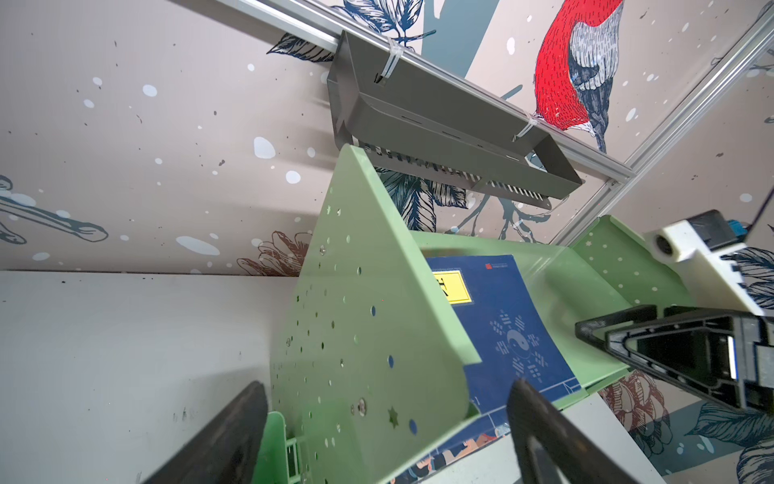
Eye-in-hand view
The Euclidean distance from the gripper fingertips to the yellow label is 17 cm.
